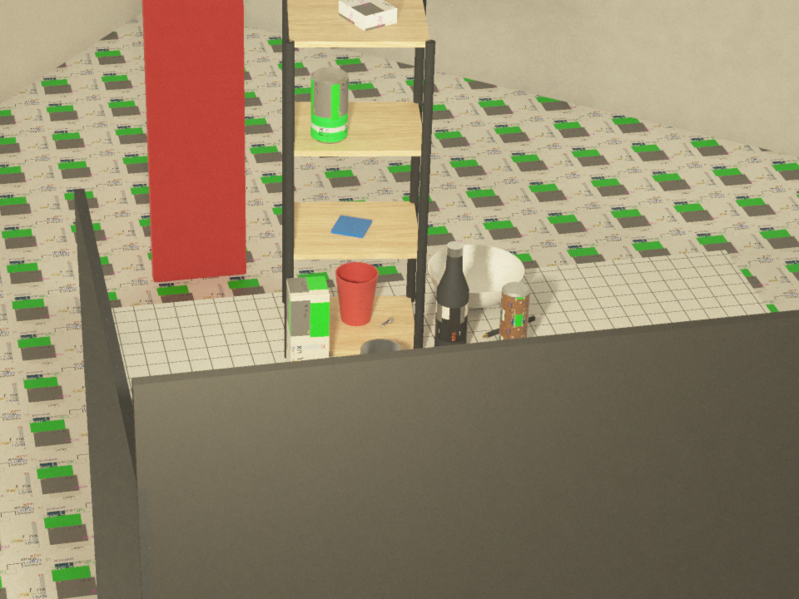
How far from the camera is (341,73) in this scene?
3677 mm

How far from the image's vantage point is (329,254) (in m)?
3.798

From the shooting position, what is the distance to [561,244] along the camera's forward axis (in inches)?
244.07

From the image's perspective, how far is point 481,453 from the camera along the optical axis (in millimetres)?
3224

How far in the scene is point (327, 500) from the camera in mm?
3202

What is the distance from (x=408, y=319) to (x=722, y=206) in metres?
2.627

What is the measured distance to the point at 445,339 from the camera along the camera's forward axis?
3.888 meters

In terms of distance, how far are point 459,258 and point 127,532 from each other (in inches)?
32.69

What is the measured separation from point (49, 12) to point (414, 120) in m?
3.484

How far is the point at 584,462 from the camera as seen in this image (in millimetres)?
3281

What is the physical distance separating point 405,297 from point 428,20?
3.188m

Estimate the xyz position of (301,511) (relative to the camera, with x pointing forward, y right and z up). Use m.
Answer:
(3.201, -0.149, -0.324)

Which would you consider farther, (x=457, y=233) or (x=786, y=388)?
(x=457, y=233)

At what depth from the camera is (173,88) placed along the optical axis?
5.641 meters

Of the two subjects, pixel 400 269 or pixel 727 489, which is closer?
pixel 727 489

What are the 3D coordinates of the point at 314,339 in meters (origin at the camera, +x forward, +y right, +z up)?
(3.765, -0.153, -0.073)

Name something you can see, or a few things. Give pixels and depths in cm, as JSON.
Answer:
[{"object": "bowl", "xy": [481, 272], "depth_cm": 415.9}, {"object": "can", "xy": [329, 105], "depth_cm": 366.9}]

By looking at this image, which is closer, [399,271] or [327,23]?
[327,23]
